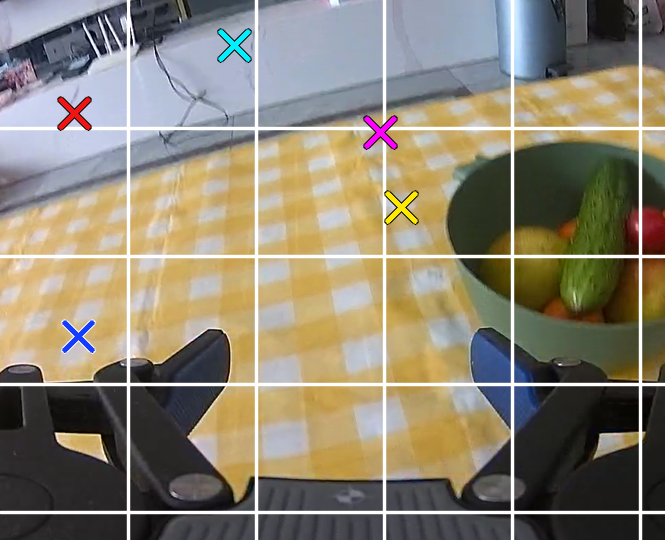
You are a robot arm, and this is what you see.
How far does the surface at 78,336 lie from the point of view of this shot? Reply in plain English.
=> It's roughly 43.7 cm from the lens.
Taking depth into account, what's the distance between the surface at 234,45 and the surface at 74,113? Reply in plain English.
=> The distance is about 65.8 cm.
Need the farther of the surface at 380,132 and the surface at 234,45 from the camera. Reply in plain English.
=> The surface at 234,45 is more distant.
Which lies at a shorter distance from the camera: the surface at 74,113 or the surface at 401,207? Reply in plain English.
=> the surface at 401,207
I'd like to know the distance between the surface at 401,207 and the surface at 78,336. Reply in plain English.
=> Roughly 33.0 cm in a straight line.
